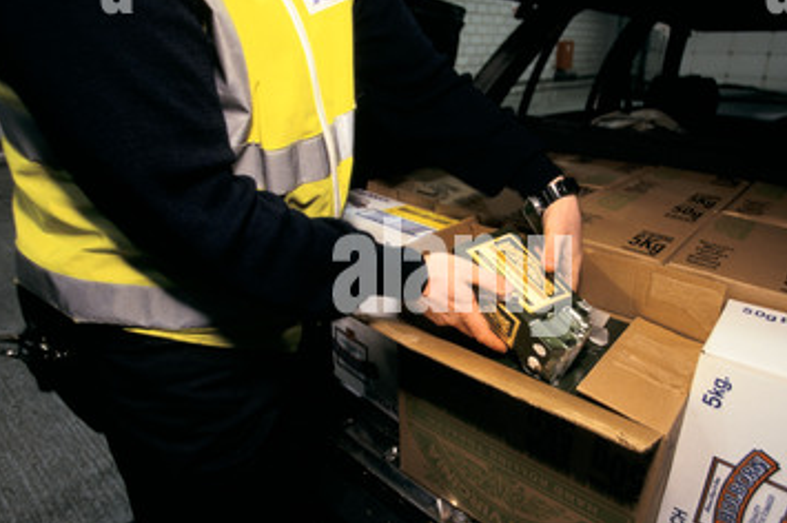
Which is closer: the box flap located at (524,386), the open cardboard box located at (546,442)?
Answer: The box flap
